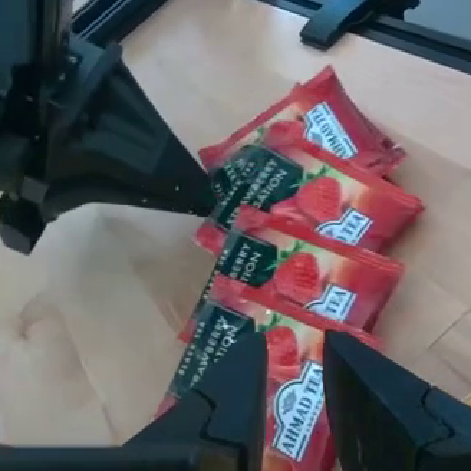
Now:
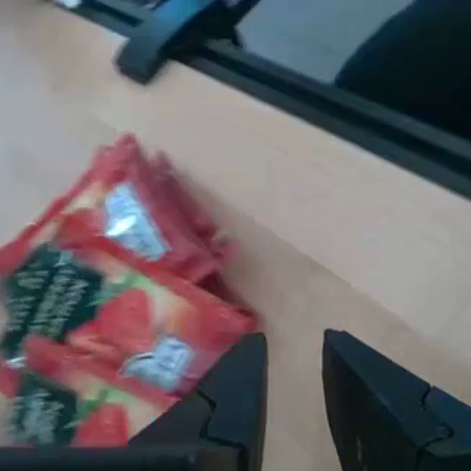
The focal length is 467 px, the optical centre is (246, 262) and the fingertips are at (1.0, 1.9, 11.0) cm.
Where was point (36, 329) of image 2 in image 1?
[245, 203]
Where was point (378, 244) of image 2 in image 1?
out of view
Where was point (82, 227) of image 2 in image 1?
[284, 134]
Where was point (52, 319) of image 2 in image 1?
[259, 196]
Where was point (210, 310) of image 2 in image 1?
[388, 196]
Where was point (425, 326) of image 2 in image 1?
out of view
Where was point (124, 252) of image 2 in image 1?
[320, 151]
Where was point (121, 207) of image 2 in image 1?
[319, 119]
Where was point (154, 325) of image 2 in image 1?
[342, 202]
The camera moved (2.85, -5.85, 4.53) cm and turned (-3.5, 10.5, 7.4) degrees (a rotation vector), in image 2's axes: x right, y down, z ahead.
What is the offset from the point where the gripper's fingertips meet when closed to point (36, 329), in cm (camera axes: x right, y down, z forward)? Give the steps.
In image 1: (245, 203)
Lens distortion: small
With the camera's turn undone = (245, 203) rotated by (3.5, -10.5, -7.4) degrees = (148, 179)
Disparity in y = 179 − 329 = -150 px
Pixels from centre = 179 − 262 = -83 px
Depth = (focal length × move down − pixels from centre × move ahead) ÷ disparity = (467 × (-5.85) − (-83) × 4.53) ÷ (-150) = (-2731.95 − (-375.99)) ÷ (-150) = -2355.96 ÷ (-150) = 15.7 cm
Right of the camera = (x − centre x) × depth ÷ focal length = (36 − 246) × 15.7 ÷ 467 = -7.1 cm
Down from the camera = (y − centre y) × depth ÷ focal length = (329 − 262) × 15.7 ÷ 467 = 2.3 cm
From the fingertips = (right, down, depth) − fingertips = (-7.1, 2.3, 15.7) − (1.0, 1.9, 11.0) = (-8.1, 0.4, 4.7) cm
Between the fingers? no
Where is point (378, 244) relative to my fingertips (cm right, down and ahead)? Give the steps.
In image 1: out of view, so can't triangulate
Depth ≈ 15.1 cm
Right of the camera = (x − centre x) × depth ÷ focal length = (378 − 246) × 15.1 ÷ 467 = 4.3 cm
Down from the camera = (y − centre y) × depth ÷ focal length = (244 − 262) × 15.1 ÷ 467 = -0.6 cm
From the fingertips = (right, down, depth) − fingertips = (4.3, -0.6, 15.1) − (1.0, 1.9, 11.0) = (3.3, -2.5, 4.1) cm
Between the fingers? no
